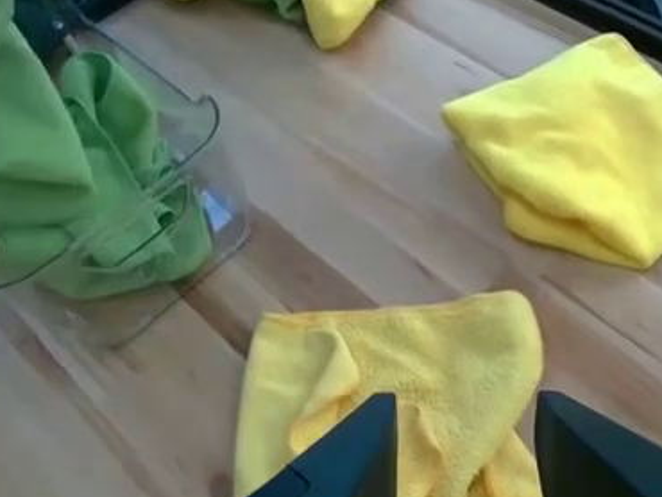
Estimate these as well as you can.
<question>Which way should the bright yellow microfiber cloth at <449, 354> slide to reach the farther side edge of the photo, right or left?</question>
<answer>left</answer>
<question>Would the bright yellow microfiber cloth at <449, 354> get closer to the centre if the camera's view shifted left?</question>
<answer>no</answer>
